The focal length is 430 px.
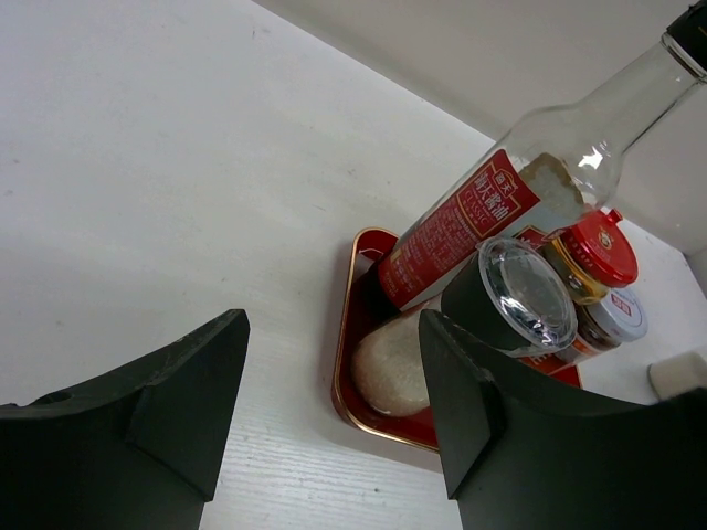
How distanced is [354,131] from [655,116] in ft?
0.97

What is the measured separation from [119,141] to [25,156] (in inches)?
2.26

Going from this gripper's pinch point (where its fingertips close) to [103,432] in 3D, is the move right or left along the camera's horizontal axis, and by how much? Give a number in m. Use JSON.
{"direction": "left", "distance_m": 0.032}

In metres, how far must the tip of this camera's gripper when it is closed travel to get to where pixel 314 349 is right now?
0.15

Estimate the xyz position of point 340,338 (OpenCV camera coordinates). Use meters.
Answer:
(-0.003, 0.044, 0.281)

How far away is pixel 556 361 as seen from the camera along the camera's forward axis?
354mm

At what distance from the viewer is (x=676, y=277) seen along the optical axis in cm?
68.8

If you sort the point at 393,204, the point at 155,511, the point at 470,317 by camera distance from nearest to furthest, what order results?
the point at 155,511, the point at 470,317, the point at 393,204

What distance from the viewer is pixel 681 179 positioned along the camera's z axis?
2.199 feet

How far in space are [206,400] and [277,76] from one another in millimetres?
398

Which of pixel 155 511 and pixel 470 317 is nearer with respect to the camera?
pixel 155 511

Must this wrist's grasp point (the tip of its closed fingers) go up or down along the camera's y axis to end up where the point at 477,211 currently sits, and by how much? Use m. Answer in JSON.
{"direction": "up", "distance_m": 0.050}

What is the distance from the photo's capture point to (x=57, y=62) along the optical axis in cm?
30.9

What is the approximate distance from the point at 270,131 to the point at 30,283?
228 mm

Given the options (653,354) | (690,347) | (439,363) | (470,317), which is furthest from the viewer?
(690,347)

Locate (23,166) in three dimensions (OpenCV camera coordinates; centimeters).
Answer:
(-19.4, -6.3, 25.7)

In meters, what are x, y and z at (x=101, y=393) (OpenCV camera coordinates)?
(-0.044, 0.022, 0.077)

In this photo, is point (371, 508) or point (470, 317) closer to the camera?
point (470, 317)

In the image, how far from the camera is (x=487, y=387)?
79 millimetres

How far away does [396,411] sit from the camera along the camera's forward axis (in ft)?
0.90

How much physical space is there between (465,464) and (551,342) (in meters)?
0.12

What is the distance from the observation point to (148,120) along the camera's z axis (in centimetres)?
32.2

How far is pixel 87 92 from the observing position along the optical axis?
1.011 feet

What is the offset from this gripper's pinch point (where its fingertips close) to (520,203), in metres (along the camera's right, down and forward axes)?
(0.095, -0.051, 0.072)

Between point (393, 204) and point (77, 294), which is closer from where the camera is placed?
point (77, 294)

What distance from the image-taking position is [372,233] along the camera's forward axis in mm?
351

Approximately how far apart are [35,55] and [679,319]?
0.80m
